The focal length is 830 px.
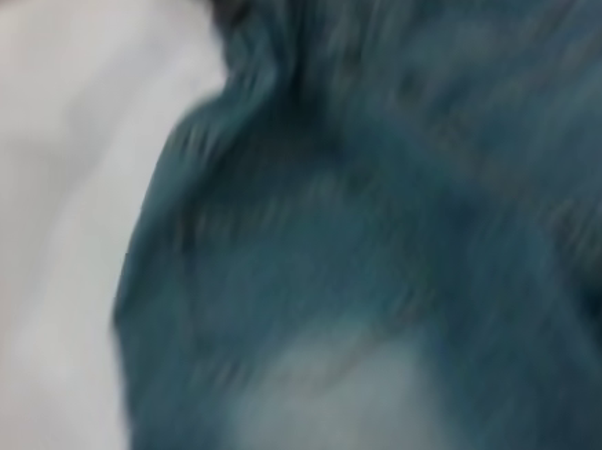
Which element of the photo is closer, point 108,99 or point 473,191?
point 473,191

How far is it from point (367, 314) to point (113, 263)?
169mm

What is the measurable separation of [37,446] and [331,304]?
15.8 centimetres

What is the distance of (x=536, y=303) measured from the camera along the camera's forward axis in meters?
0.366

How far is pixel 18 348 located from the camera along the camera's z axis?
1.500ft

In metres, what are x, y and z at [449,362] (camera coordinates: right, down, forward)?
(0.065, 0.060, 0.364)

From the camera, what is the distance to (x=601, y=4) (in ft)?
1.676

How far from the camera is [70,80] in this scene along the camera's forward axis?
0.676 m

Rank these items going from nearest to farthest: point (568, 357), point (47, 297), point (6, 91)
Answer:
point (568, 357) → point (47, 297) → point (6, 91)

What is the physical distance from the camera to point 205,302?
43.5 centimetres

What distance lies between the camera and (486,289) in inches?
15.11

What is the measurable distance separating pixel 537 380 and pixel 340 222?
14.4 cm

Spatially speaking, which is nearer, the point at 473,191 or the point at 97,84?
the point at 473,191

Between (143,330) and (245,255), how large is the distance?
68 millimetres

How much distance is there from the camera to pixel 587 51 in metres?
0.481

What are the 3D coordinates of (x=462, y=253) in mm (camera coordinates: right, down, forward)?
(77, 14, 403)

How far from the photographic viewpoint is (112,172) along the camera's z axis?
559 millimetres

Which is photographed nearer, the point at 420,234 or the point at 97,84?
the point at 420,234

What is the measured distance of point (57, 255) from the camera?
51.0cm

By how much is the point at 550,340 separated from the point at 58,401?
0.240 meters

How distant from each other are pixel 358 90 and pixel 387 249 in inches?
4.75

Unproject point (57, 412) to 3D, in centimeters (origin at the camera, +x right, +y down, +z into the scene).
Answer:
(-12.1, 9.3, 41.4)

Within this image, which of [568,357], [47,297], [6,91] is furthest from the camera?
[6,91]
